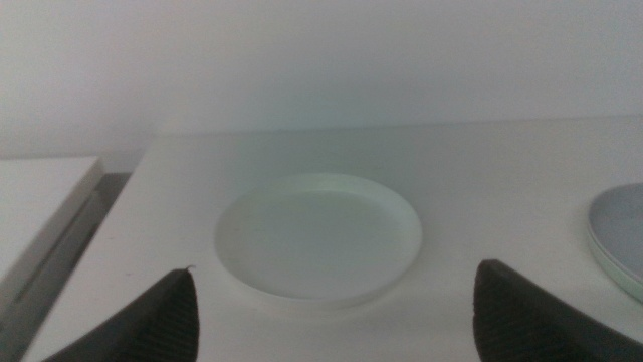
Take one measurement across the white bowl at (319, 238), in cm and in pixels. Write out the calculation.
True size ≈ 18.9 cm
Opposite edges: (216, 229), (421, 243)
Apparent size = √((421 − 216)² + (243 − 229)²) = 205 px
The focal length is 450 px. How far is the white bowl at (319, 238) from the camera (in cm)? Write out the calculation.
Distance from the camera = focal length × true size / apparent size = 450 × 18.9 / 205 = 41.5 cm
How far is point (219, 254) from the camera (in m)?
0.40
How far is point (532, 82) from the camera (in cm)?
62.1
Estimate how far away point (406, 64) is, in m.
0.60
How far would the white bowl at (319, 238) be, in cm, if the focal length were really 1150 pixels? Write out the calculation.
Distance from the camera = focal length × true size / apparent size = 1150 × 18.9 / 205 = 106.0 cm
